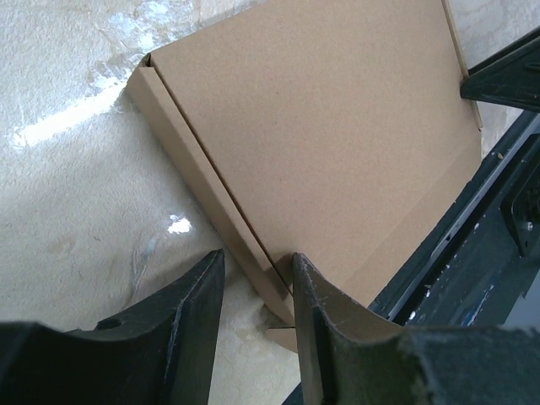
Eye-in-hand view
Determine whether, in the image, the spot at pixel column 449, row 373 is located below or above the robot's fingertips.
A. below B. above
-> A
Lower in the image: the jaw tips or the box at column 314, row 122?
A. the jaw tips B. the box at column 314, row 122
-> A
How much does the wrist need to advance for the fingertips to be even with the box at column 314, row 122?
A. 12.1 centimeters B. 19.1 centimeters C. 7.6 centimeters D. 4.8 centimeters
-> D
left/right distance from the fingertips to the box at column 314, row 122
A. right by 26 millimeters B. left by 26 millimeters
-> A
